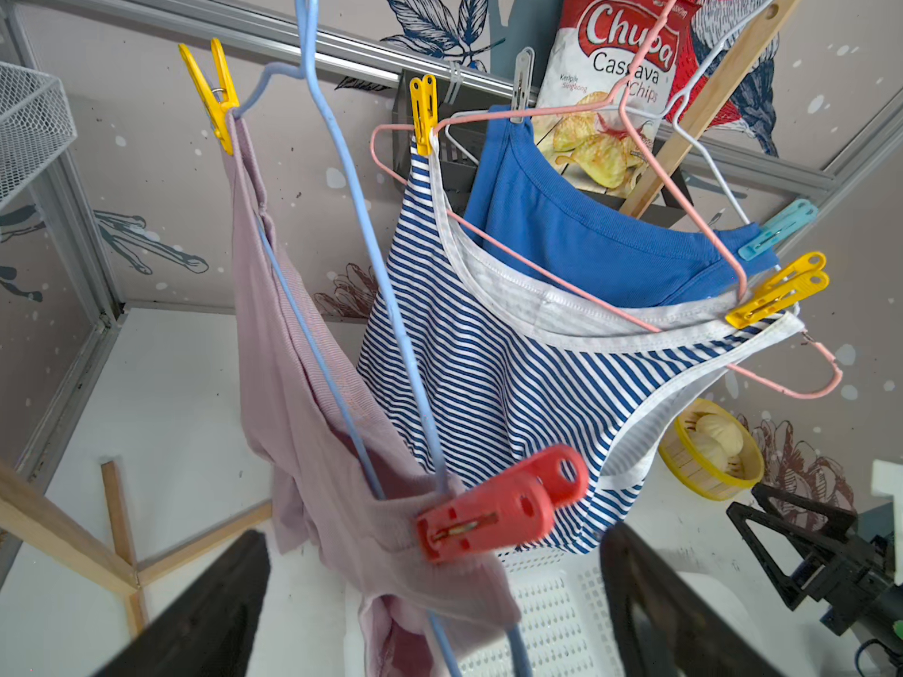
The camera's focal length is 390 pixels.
Suppose a laser rangefinder on the camera measures both. Which reflection returns later, the grey clothespin at (521, 77) or the red clothespin at (499, 507)?
Answer: the grey clothespin
Which has less clearance from the photo's top edge, the grey clothespin at (521, 77) or the red clothespin at (499, 507)?
Answer: the grey clothespin
A robot reported the grey clothespin at (521, 77) as the less distant object compared with the red clothespin at (499, 507). Was that report accurate?
Answer: no
